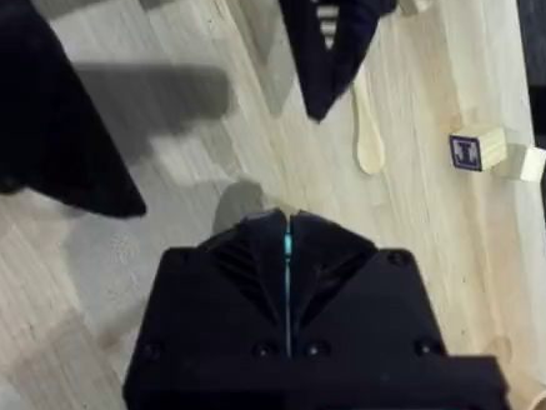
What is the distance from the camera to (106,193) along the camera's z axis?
0.620 ft

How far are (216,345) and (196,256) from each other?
4.2cm

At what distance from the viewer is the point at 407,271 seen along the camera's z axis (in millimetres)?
158

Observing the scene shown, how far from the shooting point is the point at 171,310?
14.4 cm

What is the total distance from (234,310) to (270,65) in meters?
0.19

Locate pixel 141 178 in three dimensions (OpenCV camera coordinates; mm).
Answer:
(-75, -16, 265)

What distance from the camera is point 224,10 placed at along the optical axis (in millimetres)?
265

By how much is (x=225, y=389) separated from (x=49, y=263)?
0.18 metres

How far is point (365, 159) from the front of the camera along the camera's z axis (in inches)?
13.03

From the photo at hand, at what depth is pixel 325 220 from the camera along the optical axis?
191 mm

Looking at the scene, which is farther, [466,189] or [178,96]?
[466,189]

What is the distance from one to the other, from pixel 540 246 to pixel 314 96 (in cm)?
36.5

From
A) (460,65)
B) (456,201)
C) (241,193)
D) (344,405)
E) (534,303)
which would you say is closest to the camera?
(344,405)

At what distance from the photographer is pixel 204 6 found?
0.26m

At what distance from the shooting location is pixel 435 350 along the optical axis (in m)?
0.12

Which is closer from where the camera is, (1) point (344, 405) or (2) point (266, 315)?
(1) point (344, 405)

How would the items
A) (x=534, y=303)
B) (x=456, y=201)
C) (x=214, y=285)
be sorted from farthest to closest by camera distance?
(x=534, y=303)
(x=456, y=201)
(x=214, y=285)

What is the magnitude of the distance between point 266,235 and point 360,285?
0.05m

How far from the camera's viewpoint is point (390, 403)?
0.10m

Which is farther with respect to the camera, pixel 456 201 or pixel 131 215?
pixel 456 201

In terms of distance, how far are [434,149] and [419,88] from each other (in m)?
0.05

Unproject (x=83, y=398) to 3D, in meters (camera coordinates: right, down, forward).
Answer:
(-0.113, 0.115, 0.278)

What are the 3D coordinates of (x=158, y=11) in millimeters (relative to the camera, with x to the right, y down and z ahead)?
(-63, -106, 249)
